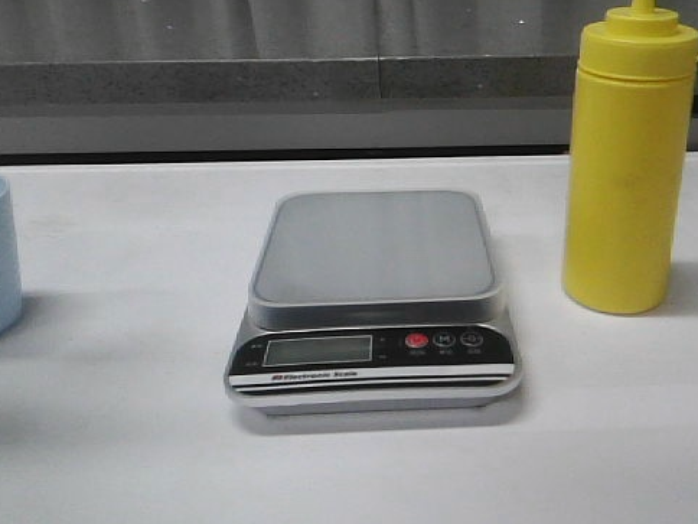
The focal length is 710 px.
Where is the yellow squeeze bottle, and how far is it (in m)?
(638, 70), 0.368 m
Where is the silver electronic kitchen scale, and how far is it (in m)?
(374, 321), 0.379 m
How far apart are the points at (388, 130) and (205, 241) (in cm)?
22.5
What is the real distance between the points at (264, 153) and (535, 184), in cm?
25.7
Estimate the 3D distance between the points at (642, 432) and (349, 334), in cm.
15.3
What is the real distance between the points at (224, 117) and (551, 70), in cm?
30.3
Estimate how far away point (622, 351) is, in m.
0.39
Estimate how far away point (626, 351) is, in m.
0.39
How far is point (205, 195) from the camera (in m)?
0.59
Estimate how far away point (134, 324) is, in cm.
42.0
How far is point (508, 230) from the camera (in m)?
0.53
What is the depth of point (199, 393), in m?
0.36
